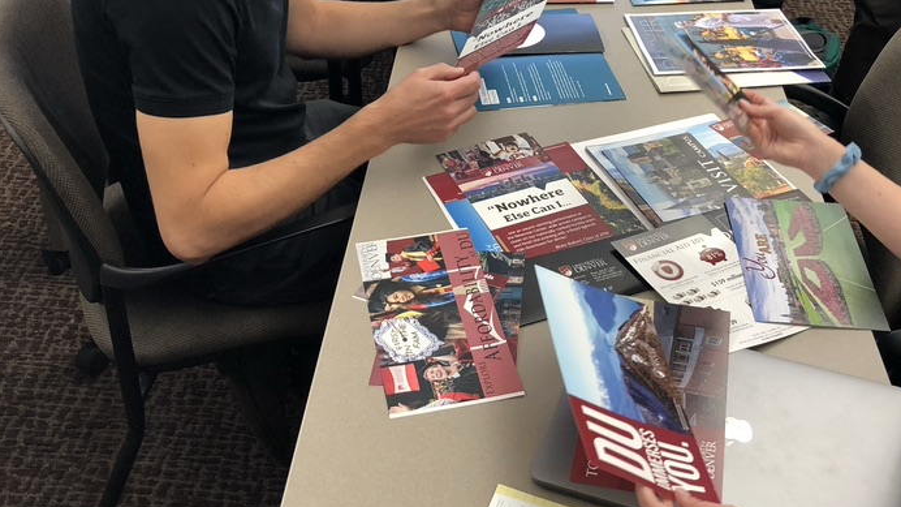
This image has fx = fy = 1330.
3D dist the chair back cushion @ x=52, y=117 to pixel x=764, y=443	107 centimeters
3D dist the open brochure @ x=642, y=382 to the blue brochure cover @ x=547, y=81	71 centimeters
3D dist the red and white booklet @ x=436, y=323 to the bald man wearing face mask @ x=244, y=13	51 centimeters
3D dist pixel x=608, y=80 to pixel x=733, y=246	41 centimeters
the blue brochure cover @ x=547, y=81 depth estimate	200 centimeters
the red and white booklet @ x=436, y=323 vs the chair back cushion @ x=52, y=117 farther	the chair back cushion
